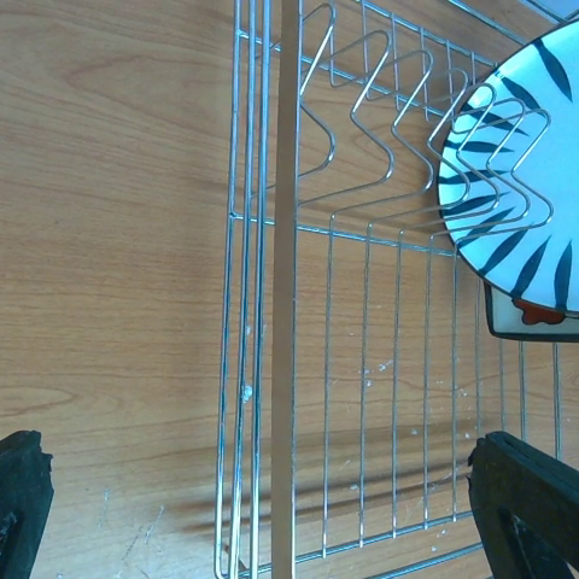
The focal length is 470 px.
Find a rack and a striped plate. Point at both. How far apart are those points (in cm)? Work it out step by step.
Rack: pixel (355, 314), depth ≈ 33.5 cm
Striped plate: pixel (566, 181), depth ≈ 32.3 cm
Offset across the image ≈ 17.2 cm
Depth offset = 33.5 - 32.3 = 1.2 cm
Distance = √(offset across the image² + depth offset²) = √(17.2² + 1.2²) = 17.2 cm
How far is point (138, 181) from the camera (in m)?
0.262
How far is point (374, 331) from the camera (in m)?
0.343
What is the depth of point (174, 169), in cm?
27.3
